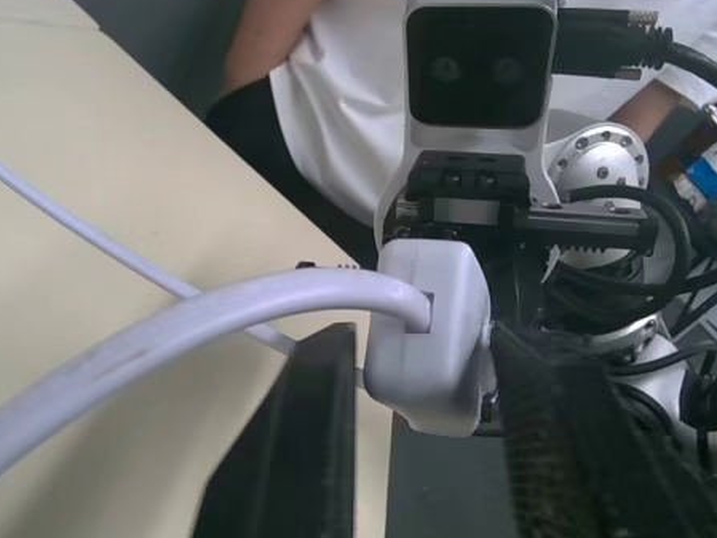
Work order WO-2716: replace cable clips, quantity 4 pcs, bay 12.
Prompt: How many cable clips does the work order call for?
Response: The work order calls for 4 pcs of cable clips.

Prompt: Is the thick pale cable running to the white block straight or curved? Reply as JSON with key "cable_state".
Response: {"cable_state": "curved"}

Prompt: Could you check which is nearer to the camera, pixel (519, 264) or the spot near (433, 332)?
Response: the spot near (433, 332)

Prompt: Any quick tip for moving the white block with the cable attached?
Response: Grip the block body, don't yank the cable.

Prompt: Next, the distance between the spot near (433, 332) and pixel (186, 436). Measure in meters.
Response: 0.204 metres

Prompt: Compared with pixel (652, 109), is pixel (409, 281) closer to the camera?
Response: yep

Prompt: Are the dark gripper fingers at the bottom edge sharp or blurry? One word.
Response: Blurry

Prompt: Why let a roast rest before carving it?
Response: Resting lets the juices redistribute so less runs out when you slice it.

